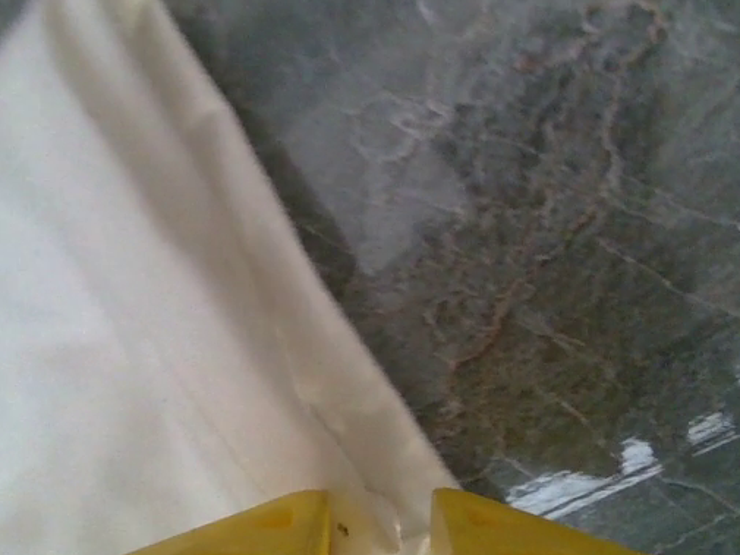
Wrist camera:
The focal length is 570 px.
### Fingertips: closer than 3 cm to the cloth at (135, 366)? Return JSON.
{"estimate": false}

